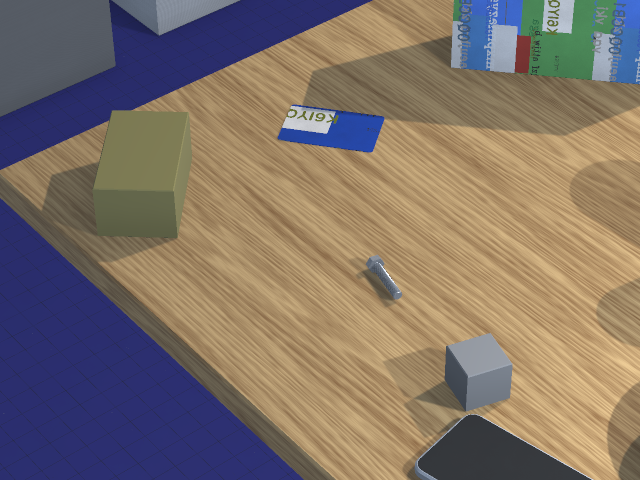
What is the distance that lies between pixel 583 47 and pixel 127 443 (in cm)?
119.2

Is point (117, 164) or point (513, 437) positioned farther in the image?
point (117, 164)

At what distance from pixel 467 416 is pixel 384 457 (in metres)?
0.070

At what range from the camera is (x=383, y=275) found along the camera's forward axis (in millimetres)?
1427

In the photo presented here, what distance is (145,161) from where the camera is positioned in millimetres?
1476

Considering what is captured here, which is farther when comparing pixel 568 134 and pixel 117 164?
pixel 568 134

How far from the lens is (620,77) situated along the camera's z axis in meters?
1.636

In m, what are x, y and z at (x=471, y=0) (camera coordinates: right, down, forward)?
(0.136, -0.215, 1.611)

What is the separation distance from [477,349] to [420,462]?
0.331 ft

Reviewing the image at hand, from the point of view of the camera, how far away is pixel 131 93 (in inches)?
128.06

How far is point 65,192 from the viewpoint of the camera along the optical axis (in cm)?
152.7

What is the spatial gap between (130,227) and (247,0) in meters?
2.063

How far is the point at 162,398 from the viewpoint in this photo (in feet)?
8.721

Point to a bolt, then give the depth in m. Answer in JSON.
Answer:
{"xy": [383, 275], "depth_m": 1.427}

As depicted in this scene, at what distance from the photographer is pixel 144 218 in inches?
57.74

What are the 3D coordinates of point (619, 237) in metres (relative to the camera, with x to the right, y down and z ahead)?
(0.246, -0.002, 1.473)

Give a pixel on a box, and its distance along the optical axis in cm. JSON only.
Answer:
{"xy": [143, 174], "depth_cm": 146.3}

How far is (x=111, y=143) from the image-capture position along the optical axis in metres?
1.495

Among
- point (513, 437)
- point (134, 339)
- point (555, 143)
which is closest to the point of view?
point (513, 437)
